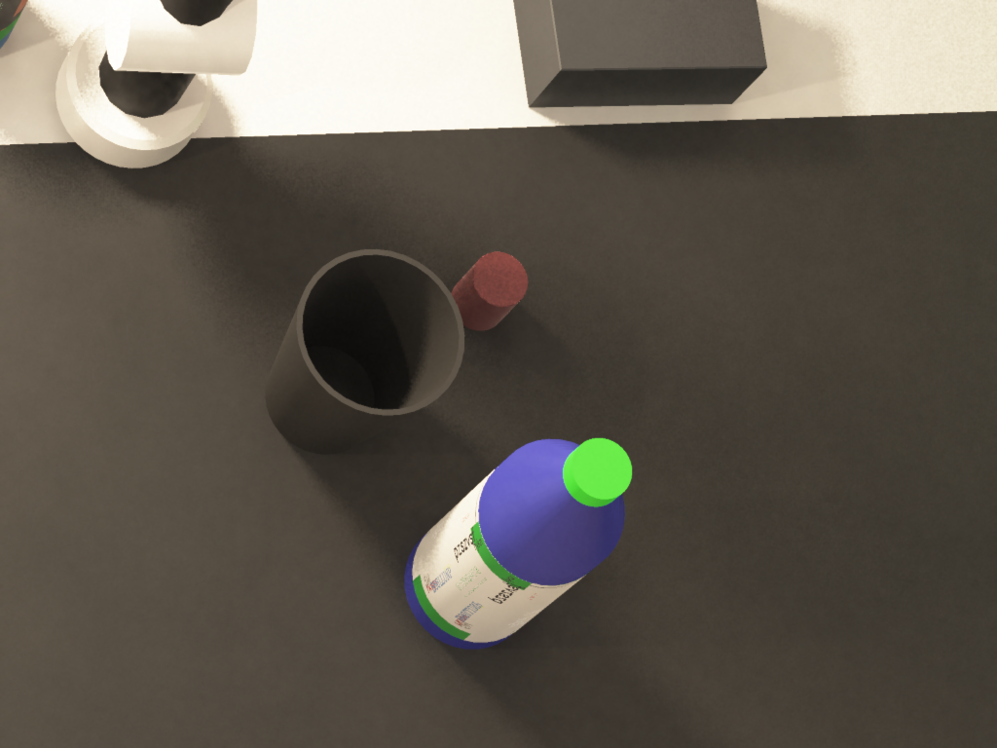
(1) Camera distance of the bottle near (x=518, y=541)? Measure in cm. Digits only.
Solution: 201
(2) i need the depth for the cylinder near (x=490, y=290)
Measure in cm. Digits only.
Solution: 218
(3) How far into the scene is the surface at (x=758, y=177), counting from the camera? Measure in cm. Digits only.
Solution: 229
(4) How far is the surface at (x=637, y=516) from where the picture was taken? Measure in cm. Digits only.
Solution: 221
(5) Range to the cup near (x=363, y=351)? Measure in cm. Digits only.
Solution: 217
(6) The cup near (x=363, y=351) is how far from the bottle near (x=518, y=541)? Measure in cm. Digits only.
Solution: 20
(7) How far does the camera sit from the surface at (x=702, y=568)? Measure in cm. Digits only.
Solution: 221
